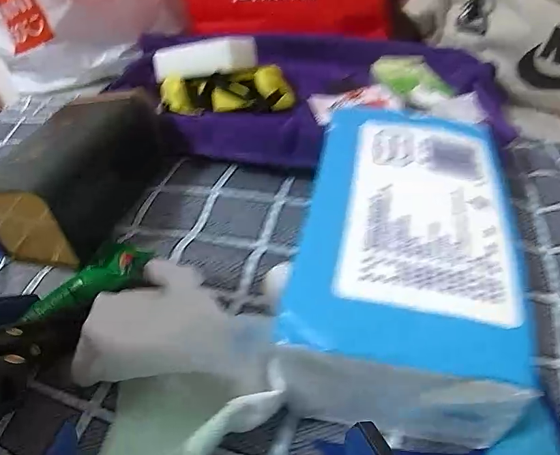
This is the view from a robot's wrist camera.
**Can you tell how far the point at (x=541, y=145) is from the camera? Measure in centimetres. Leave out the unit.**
30.4

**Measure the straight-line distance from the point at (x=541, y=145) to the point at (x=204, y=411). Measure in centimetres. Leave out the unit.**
33.3

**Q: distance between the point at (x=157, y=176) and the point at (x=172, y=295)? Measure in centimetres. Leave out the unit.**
14.5

